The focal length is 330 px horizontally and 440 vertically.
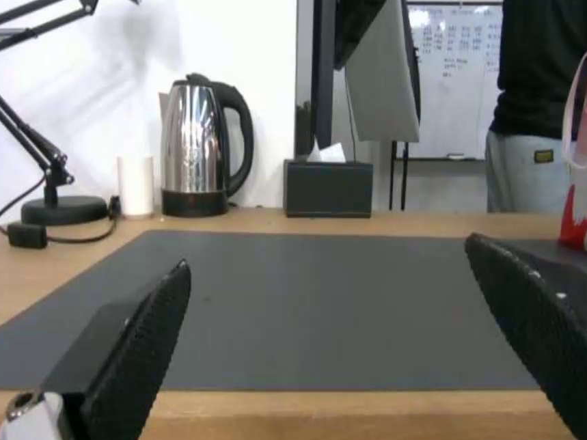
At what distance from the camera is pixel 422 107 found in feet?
8.619

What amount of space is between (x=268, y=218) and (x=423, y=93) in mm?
2303

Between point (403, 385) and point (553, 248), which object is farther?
point (553, 248)

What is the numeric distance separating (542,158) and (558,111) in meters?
0.113

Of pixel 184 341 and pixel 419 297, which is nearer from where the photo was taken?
pixel 184 341

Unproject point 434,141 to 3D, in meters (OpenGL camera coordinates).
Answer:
(1.134, 0.475, -2.650)

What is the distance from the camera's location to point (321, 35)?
921 millimetres

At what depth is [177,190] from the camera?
0.702m

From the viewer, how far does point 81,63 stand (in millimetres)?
799

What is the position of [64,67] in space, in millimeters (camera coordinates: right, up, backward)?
(-548, 273, -799)

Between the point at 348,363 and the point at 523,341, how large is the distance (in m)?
0.166

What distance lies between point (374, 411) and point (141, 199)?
609 millimetres

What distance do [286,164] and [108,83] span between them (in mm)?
467

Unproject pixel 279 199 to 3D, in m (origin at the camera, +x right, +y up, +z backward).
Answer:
(-0.034, 0.040, -0.865)

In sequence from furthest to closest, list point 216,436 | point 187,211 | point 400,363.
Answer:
point 187,211, point 400,363, point 216,436

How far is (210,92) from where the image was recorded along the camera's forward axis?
70.8 cm

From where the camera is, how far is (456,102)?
2.608 meters

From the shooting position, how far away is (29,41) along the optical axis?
788 mm

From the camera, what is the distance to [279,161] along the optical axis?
33.47 inches

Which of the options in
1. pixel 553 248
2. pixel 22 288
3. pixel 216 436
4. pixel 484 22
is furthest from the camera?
pixel 484 22

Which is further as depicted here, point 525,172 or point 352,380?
point 525,172

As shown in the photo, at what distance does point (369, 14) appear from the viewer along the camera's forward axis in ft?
2.912

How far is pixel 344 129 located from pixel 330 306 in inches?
104.60
